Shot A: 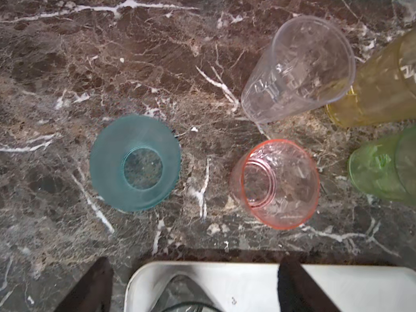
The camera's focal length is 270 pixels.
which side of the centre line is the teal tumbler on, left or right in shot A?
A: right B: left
B
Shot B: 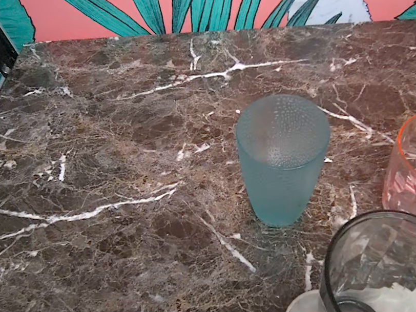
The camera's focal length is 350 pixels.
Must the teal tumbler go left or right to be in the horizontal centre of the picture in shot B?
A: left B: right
A
